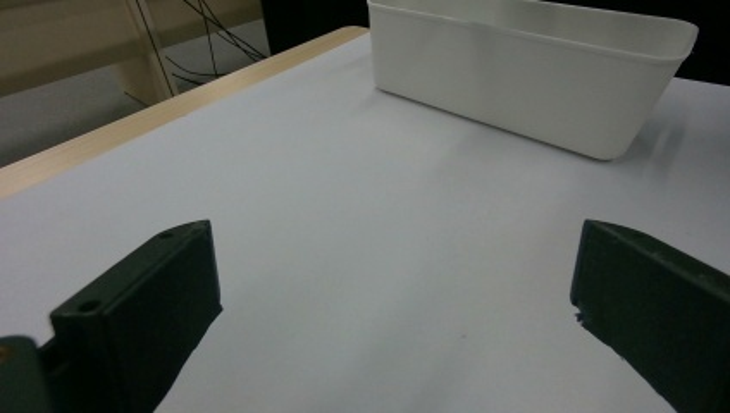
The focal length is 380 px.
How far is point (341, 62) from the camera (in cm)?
51.2
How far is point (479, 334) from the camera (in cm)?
21.2
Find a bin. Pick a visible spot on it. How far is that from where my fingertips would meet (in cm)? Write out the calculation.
Where the fingertips would meet: pixel (396, 231), depth: about 11.4 cm
Bin: pixel (534, 86), depth: about 32.0 cm
Ahead = object depth - fingertip depth = 32.0 - 11.4 = 20.6 cm
Right of the fingertips: about 13.6 cm
Down from the fingertips: about -11.1 cm
Straight-line distance = sqrt(ahead^2 + right^2 + down^2) = sqrt(20.6^2 + 13.6^2 + (-11.1)^2) = 27.1 cm
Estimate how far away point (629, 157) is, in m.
0.337
